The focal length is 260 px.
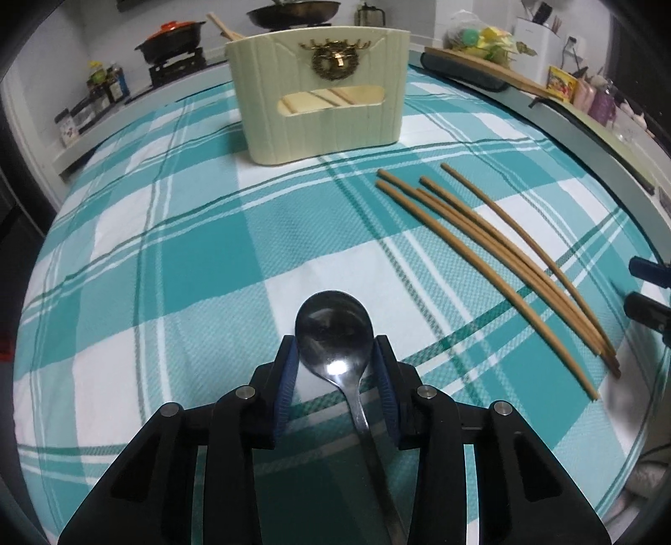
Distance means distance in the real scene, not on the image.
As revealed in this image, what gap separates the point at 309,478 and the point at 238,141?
12.37 inches

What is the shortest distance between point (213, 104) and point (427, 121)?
0.376m

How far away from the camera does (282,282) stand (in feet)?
0.488

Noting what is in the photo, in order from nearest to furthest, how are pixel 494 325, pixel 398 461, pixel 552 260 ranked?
1. pixel 398 461
2. pixel 494 325
3. pixel 552 260

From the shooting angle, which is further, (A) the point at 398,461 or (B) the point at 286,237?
(B) the point at 286,237

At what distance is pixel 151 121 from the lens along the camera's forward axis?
0.380 metres

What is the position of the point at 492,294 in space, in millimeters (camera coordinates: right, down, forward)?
(98, 11, 138)

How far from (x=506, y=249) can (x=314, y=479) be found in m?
0.183

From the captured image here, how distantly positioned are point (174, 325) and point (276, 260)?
0.076 m

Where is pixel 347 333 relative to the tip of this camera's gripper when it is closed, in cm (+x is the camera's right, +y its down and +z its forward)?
(0.7, -1.0, -1.8)

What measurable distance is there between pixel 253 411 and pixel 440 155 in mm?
263

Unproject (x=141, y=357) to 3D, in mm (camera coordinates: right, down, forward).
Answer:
(-118, 49, 121)

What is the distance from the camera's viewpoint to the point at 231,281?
15.0 cm

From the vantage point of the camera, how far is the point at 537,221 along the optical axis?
0.175m

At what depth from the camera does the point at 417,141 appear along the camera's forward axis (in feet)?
0.792

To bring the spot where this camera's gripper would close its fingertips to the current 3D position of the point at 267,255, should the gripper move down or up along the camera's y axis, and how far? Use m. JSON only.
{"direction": "up", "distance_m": 0.048}

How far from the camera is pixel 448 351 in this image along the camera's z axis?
0.121 meters

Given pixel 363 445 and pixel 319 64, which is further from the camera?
pixel 319 64

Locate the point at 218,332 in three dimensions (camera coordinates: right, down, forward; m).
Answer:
(-0.064, 0.031, 0.132)

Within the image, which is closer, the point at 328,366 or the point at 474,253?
the point at 328,366

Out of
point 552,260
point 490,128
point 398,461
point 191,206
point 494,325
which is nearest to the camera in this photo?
point 398,461

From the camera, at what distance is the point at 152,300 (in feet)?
0.472

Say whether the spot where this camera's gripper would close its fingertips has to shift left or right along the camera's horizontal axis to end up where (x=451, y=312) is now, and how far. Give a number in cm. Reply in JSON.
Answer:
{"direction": "right", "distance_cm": 6.6}

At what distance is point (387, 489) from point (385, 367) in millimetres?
61

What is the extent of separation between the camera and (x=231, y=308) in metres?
0.140

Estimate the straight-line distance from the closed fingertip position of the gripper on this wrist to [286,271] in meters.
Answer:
0.052

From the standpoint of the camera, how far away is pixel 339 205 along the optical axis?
183 millimetres
